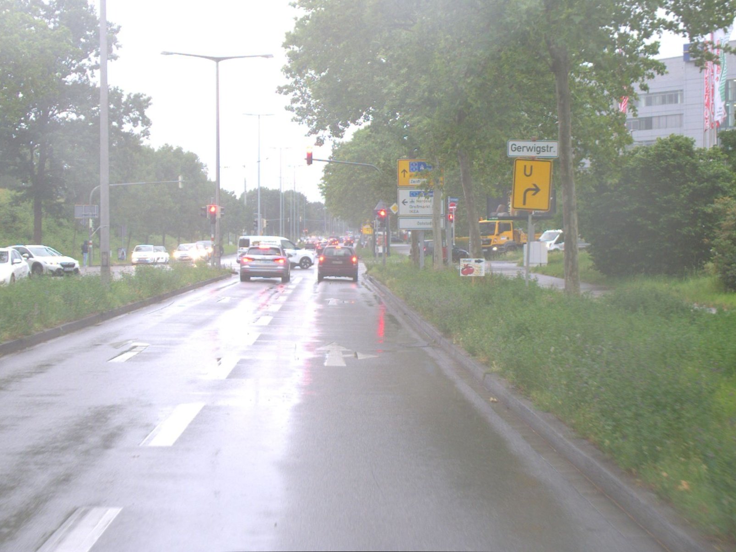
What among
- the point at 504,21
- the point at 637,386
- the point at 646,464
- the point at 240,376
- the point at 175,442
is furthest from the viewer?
the point at 504,21

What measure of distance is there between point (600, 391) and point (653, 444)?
1665 millimetres

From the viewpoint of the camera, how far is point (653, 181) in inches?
2180

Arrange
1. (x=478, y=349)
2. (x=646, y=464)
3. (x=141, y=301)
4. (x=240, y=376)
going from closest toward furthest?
1. (x=646, y=464)
2. (x=240, y=376)
3. (x=478, y=349)
4. (x=141, y=301)

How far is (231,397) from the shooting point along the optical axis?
1559 cm

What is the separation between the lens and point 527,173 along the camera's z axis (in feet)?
75.4

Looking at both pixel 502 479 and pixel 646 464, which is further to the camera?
pixel 502 479

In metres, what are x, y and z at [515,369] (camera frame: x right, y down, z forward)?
(1.61, 1.02, 17.25)

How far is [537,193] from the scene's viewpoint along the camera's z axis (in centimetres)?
2295

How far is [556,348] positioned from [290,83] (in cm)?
5277

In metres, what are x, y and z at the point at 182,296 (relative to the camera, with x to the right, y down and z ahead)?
(-4.78, 0.54, 40.57)

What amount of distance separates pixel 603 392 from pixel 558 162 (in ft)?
38.5

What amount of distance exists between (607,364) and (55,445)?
4.56 metres

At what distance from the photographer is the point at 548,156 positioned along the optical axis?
22.9 metres

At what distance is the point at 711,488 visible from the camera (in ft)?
28.3

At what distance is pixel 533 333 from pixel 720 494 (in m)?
10.4

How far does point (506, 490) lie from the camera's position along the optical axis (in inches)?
906

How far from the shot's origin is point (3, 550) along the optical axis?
7858 millimetres

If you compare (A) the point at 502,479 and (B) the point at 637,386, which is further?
(A) the point at 502,479

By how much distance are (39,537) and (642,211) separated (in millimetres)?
49636

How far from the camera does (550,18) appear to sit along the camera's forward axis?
20.8 meters

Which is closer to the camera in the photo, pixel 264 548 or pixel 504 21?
pixel 264 548

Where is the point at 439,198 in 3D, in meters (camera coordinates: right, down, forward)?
(2.98, -3.24, 65.90)
